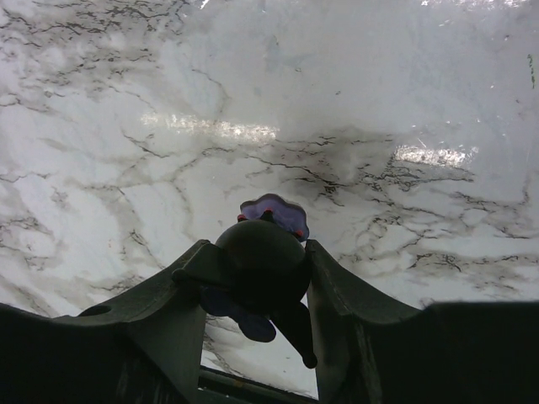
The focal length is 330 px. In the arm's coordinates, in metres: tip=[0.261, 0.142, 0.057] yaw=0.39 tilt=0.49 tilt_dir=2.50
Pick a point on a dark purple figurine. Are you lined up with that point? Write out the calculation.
Dark purple figurine: at (262, 268)
Going straight down, the gripper lands at: (258, 247)
Offset right in the image: about 0.010 m
Offset up in the image: about 0.010 m, after correcting for the viewing angle (in raw pixels, the point is below the landing spot)
Image right, in the arm's axes = (cos(yaw), sin(yaw)) = (cos(0.39), sin(0.39)) = (0.925, 0.380)
Image up, in the arm's axes = (-sin(yaw), cos(yaw)) = (-0.380, 0.925)
Move = offset right * image right + offset up * image up = 0.010 * (0.925, 0.380) + 0.010 * (-0.380, 0.925) = (0.005, 0.013) m
Goal = tip + move = (0.261, 0.142) + (0.005, 0.013) = (0.266, 0.155) m
Distance to move = sqrt(0.005^2 + 0.013^2) = 0.014 m
Lined up (within 0.02 m)? 0.014 < 0.02, so yes
